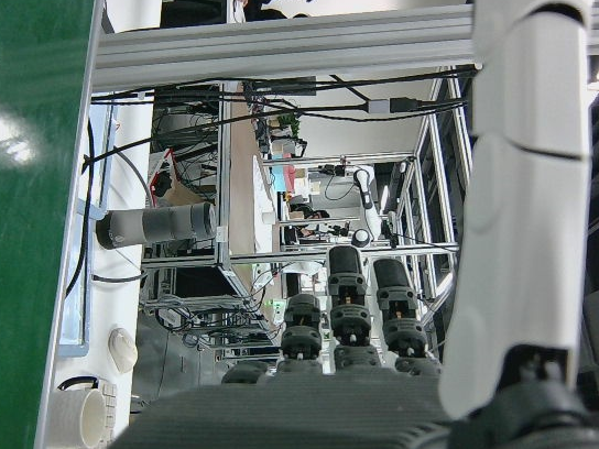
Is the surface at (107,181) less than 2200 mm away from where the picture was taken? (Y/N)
Y
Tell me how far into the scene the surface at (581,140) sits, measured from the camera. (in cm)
Around 9 cm.
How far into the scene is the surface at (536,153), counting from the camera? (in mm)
Close to 86 mm.
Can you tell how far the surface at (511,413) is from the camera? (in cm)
Close to 8 cm.
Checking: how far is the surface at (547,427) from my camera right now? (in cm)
8 cm or so.
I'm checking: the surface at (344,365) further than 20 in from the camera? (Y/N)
N
